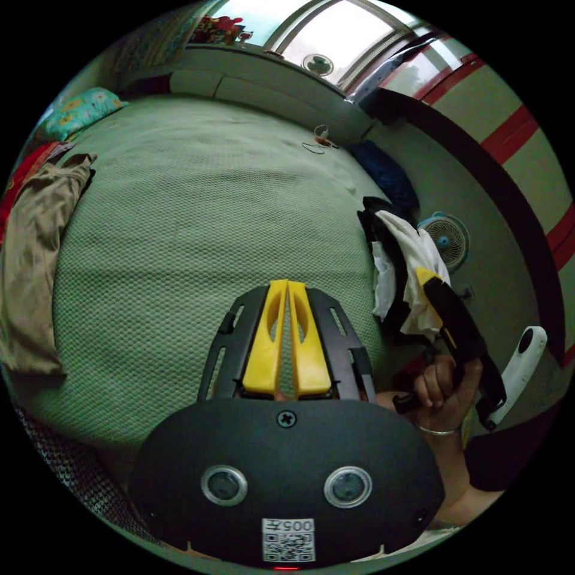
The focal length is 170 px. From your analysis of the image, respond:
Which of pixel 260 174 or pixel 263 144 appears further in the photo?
pixel 263 144

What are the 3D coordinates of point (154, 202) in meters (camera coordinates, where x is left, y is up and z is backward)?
(0.231, 0.153, -0.207)

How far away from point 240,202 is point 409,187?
3.958ft

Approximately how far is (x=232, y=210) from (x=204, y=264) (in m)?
0.126

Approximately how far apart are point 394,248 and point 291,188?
0.982 feet

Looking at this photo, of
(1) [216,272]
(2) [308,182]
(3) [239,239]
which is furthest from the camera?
(2) [308,182]

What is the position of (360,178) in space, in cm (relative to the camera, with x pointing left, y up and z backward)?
(-41.6, 66.8, -80.9)

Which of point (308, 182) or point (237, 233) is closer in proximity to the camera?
point (237, 233)

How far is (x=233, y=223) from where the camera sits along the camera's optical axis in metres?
0.272

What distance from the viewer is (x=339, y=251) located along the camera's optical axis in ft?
1.204

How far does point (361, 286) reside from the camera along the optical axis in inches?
13.97

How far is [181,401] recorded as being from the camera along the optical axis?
0.487 feet

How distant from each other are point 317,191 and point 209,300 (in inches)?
17.20

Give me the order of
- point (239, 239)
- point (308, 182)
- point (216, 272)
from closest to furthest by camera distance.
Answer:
point (216, 272) < point (239, 239) < point (308, 182)

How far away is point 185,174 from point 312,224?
0.298 m

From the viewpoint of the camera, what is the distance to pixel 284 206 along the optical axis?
349 mm

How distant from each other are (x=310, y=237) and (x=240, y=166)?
0.827 ft

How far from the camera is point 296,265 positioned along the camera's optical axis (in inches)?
11.83

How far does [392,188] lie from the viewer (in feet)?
2.969

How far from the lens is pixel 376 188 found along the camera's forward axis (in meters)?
0.880

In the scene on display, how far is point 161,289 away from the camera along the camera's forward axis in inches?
7.23

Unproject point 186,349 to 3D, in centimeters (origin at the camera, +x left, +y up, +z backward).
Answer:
(12.6, -7.0, -17.5)
